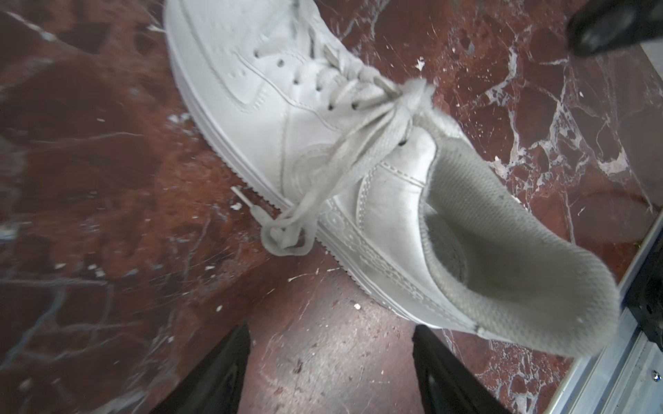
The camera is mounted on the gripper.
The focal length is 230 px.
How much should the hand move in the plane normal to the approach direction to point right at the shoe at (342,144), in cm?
0.6 right, then 6.4 up
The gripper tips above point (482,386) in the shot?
yes
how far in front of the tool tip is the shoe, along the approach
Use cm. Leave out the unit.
4.1
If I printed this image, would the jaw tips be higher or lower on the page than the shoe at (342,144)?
lower
